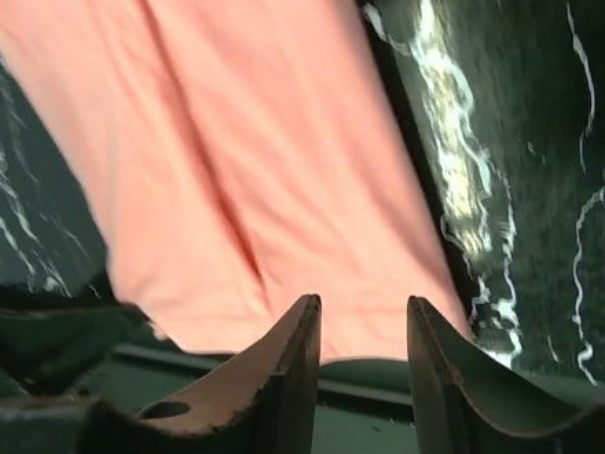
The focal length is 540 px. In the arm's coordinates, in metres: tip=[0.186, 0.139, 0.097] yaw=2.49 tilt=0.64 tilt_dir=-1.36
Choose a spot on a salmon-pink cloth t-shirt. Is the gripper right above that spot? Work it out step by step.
Salmon-pink cloth t-shirt: pixel (180, 37)
Spot straight below the gripper: (468, 199)
Offset right in the picture ≈ -0.134 m
Offset up in the picture ≈ 0.056 m
Picture right, in the arm's axes = (cos(yaw), sin(yaw)) = (cos(2.49), sin(2.49)) = (-0.795, 0.606)
Picture up, in the arm's axes = (-sin(yaw), cos(yaw)) = (-0.606, -0.795)
Move = offset right × picture right + offset up × picture up = -0.134 × (-0.795, 0.606) + 0.056 × (-0.606, -0.795) = (0.073, -0.126) m
New position = tip + move = (0.186, 0.139) + (0.073, -0.126) = (0.259, 0.013) m
Distance to move = √(0.073² + (-0.126)²) = 0.146 m
Lined up (within 0.02 m)? 0.146 ≥ 0.02, so no
